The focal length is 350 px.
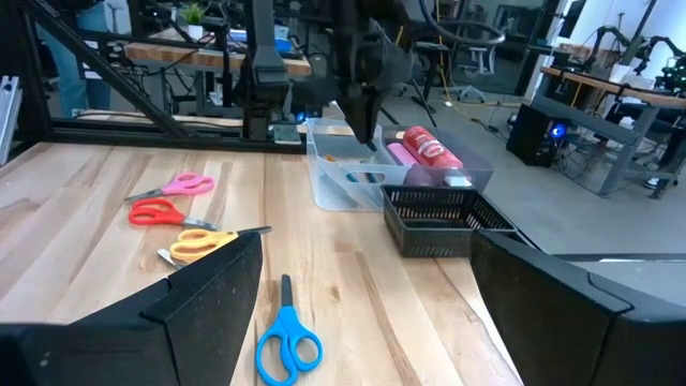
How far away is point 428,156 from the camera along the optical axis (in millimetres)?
570

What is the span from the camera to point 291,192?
554 mm

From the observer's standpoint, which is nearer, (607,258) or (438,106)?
(607,258)

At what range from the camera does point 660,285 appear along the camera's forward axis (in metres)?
1.965

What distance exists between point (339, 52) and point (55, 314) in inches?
15.78

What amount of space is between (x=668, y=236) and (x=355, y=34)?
319.3cm

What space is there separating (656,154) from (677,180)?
0.526 metres

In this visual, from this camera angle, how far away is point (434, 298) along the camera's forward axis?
0.387 meters

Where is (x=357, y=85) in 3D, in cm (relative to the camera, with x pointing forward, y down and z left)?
(44.2, -13.3, -1.9)

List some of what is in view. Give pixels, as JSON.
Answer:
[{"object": "clear tub", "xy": [348, 176]}]

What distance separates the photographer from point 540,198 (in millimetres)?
2803

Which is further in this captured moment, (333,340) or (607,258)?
(607,258)

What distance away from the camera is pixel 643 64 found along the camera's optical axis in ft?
9.955

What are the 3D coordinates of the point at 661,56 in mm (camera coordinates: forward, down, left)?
(3009, -1165, -2786)

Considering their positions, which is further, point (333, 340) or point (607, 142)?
point (607, 142)

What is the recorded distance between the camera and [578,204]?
279.7cm

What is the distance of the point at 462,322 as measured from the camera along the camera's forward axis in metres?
0.363

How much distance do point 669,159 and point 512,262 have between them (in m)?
4.284
